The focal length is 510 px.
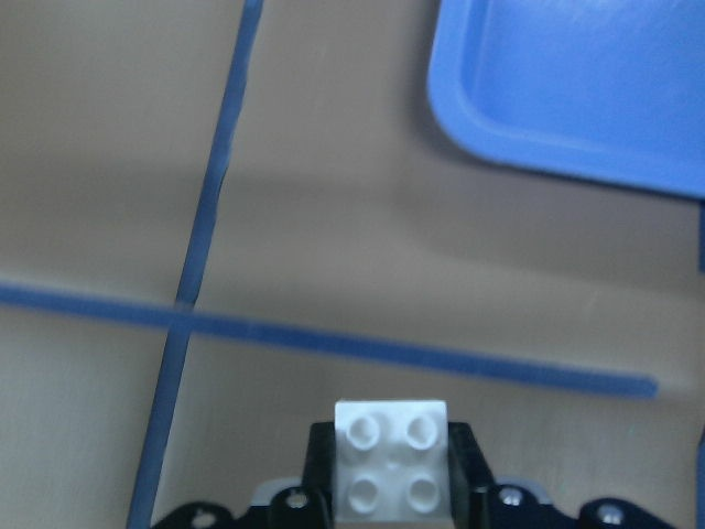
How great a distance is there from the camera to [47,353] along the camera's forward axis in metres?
0.238

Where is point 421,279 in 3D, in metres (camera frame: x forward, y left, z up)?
(0.244, -0.032, -0.006)

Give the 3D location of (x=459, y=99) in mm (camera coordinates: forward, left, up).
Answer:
(228, -47, 74)

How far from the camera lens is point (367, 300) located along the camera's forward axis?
0.242m

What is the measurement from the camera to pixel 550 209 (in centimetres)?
25.0

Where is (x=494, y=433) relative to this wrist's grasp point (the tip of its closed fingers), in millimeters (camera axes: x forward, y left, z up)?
(68, -50, -17)

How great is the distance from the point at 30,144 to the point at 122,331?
11.1cm

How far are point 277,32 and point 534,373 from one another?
0.217 meters

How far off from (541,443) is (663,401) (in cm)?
6.0

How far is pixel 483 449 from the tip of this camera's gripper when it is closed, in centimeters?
8.4

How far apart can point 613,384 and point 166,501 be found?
206 millimetres

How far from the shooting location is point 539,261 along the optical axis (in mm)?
245

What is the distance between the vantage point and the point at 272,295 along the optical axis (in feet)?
0.796

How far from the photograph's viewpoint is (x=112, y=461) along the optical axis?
227mm

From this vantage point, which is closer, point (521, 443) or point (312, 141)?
point (521, 443)

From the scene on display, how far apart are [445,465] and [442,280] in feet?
0.398

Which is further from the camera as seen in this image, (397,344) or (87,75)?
(87,75)

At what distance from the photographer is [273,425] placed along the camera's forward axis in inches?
9.06

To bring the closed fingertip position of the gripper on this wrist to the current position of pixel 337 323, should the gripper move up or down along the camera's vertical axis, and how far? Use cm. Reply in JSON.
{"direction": "up", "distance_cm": 3.1}

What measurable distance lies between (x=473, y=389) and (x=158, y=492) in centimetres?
14.7

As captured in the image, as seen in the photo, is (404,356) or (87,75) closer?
(404,356)

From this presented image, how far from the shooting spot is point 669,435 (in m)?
0.228

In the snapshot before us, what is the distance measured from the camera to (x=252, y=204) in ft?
0.829

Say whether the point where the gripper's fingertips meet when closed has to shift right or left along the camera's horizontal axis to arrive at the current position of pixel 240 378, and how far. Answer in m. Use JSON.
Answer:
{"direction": "left", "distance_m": 0.065}

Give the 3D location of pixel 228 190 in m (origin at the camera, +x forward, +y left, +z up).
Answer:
(0.255, 0.063, 0.038)
